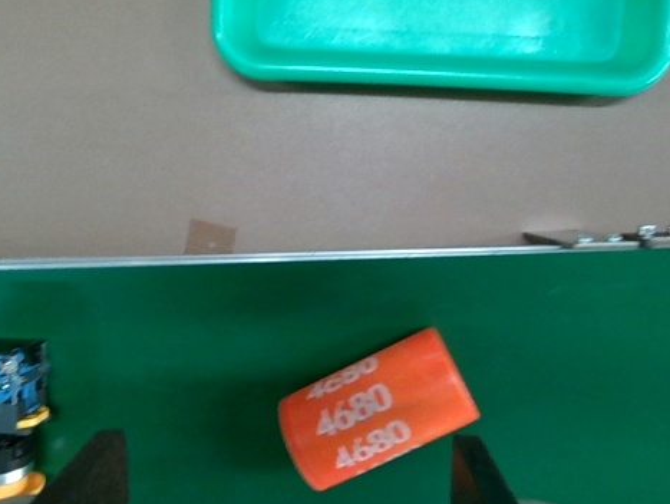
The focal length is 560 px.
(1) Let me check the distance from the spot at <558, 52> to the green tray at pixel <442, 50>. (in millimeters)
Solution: 67 mm
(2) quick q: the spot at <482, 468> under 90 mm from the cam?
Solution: no
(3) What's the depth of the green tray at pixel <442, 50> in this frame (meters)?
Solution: 0.321 m
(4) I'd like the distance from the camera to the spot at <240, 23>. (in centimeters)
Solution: 30.8 cm
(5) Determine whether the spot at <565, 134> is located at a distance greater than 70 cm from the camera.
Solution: no
